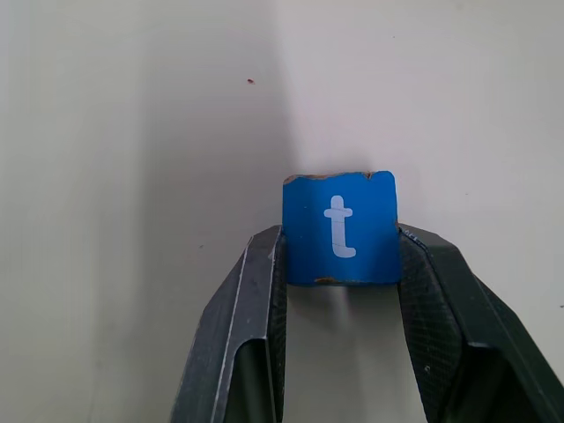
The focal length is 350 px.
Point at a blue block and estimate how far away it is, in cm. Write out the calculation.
Pixel: (339, 218)
Edge pixels: (285, 232), (397, 227)
Apparent size = √((397 − 285)² + (232 − 227)²) = 112 px
Physical size ≈ 3.1 cm
Depth = focal length × physical size / apparent size = 350 × 3.1 / 112 = 9.7 cm
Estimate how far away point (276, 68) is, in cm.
12.4
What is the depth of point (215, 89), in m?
0.123
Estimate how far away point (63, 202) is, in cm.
11.3
